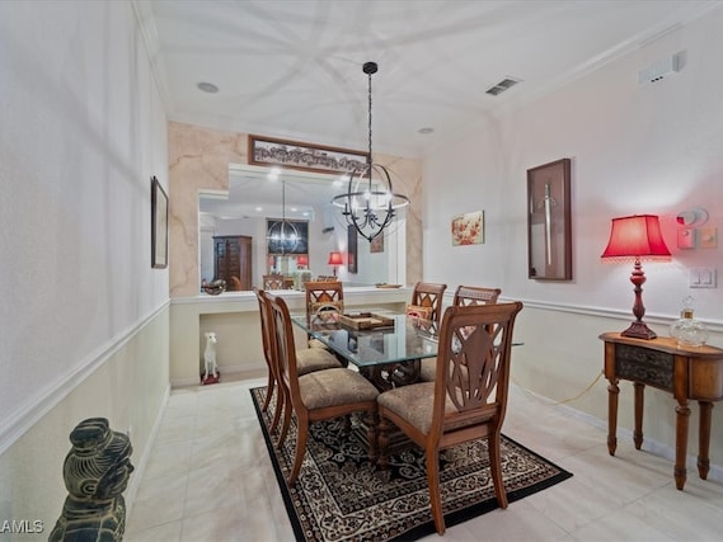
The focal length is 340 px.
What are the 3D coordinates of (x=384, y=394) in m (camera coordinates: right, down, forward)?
(0.14, 0.73, 2.04)

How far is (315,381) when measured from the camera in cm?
218

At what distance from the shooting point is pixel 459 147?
160 inches

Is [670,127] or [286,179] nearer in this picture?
[670,127]

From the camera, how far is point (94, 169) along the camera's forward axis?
1389 mm

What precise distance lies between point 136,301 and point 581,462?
2947mm

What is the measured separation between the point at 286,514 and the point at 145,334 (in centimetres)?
147

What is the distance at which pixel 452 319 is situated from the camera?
5.02 ft

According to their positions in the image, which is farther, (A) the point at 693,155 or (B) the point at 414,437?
(A) the point at 693,155

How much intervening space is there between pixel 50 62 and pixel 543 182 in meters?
3.27

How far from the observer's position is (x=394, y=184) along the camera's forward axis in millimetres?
4616

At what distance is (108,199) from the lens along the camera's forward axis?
1561mm

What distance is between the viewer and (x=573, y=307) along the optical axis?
283cm

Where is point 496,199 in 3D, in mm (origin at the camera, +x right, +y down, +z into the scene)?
(1403, -741, 3562)

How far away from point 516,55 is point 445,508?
3.11 m

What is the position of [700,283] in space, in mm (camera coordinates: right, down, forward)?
(2073, 78, 2088)

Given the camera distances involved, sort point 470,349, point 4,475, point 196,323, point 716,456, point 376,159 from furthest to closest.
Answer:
point 376,159 > point 196,323 > point 716,456 > point 470,349 > point 4,475

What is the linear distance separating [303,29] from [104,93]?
137cm

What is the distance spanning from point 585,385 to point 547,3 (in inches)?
108

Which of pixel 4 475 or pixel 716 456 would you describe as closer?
pixel 4 475

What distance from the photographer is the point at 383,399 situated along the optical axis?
201cm

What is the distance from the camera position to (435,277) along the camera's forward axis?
457 centimetres

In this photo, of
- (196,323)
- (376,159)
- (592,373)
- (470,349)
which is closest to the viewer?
(470,349)
